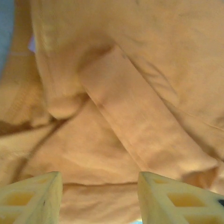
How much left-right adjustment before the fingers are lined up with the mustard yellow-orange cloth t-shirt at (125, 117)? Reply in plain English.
The left/right displacement of the mustard yellow-orange cloth t-shirt at (125, 117) relative to the tool tip is 2.2 cm right.

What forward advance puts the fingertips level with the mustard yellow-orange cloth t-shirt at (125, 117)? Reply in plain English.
Counting only the direction the gripper points, the mustard yellow-orange cloth t-shirt at (125, 117) is ahead of the jaw tips by 7.0 cm.

